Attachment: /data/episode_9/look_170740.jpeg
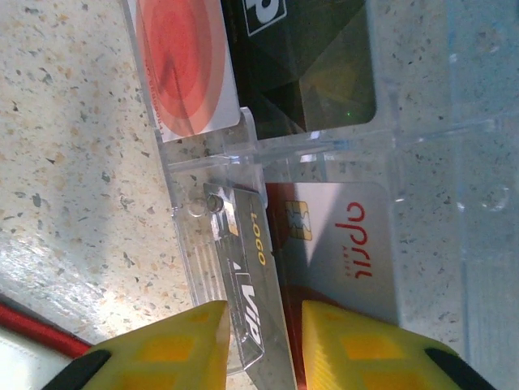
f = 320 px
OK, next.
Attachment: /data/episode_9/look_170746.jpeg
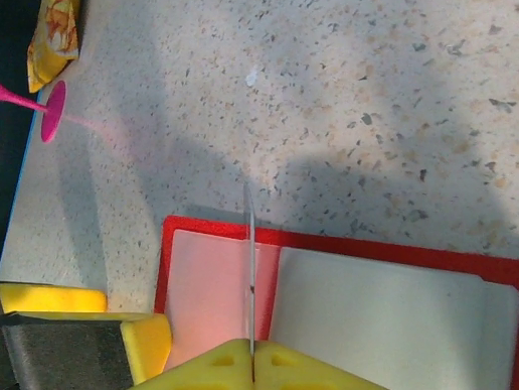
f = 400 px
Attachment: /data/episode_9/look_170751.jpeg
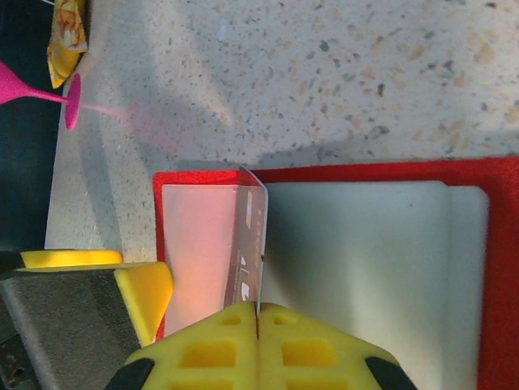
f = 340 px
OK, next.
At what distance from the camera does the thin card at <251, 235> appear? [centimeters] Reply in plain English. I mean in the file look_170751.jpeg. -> The camera is separated from the thin card at <251, 235> by 11.5 centimeters.
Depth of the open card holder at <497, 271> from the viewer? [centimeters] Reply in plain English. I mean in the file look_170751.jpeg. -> Looking through the camera, the open card holder at <497, 271> is about 7.0 centimeters away.
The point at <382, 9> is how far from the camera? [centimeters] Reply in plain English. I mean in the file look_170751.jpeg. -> The z-distance from the camera to the point at <382, 9> is 9.8 centimeters.
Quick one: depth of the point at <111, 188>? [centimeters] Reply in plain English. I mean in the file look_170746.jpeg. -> From the lens, the point at <111, 188> is about 28.1 centimeters away.
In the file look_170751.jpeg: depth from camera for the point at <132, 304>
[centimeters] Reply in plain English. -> The distance from the camera to the point at <132, 304> is 13.2 centimeters.
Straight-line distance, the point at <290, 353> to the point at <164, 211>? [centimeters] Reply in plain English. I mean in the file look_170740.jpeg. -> The distance of the point at <290, 353> from the point at <164, 211> is about 7.2 centimeters.
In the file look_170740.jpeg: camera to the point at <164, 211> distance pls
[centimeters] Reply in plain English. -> The depth of the point at <164, 211> is 12.9 centimeters.
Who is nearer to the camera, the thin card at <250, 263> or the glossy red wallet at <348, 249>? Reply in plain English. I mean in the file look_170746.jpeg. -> The thin card at <250, 263> and the glossy red wallet at <348, 249> differ in depth, and the closer of them is the glossy red wallet.
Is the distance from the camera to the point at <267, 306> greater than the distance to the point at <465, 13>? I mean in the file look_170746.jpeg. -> yes
